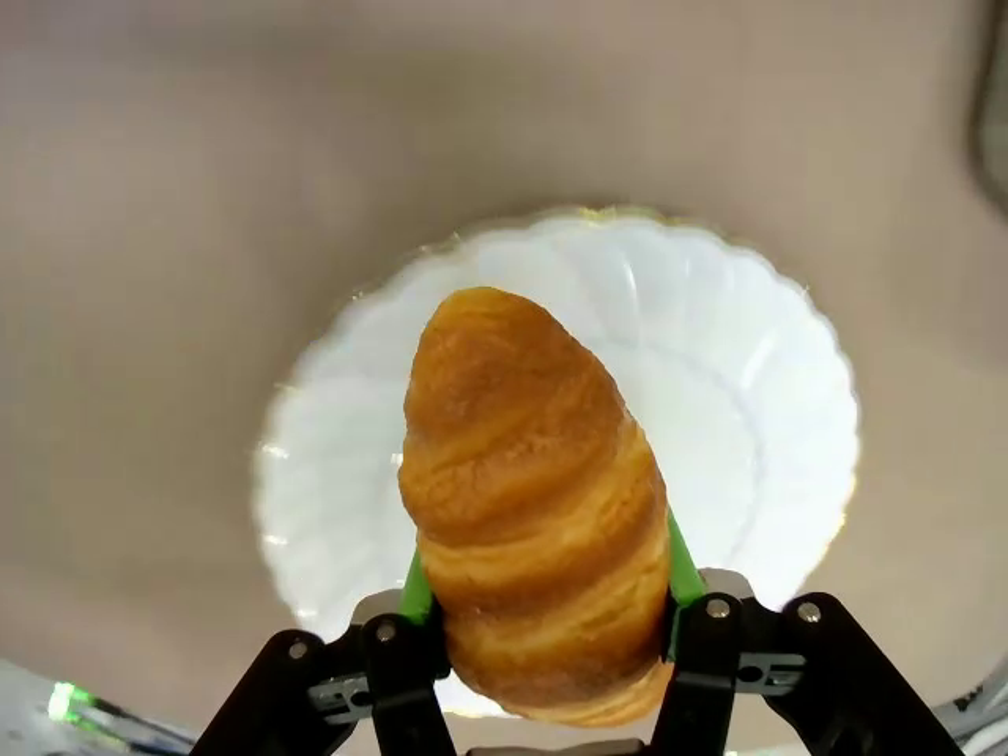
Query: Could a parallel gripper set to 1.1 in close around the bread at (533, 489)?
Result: no
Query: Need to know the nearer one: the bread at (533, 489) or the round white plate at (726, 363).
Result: the bread
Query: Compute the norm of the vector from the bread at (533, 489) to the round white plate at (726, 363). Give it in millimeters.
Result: 104 mm
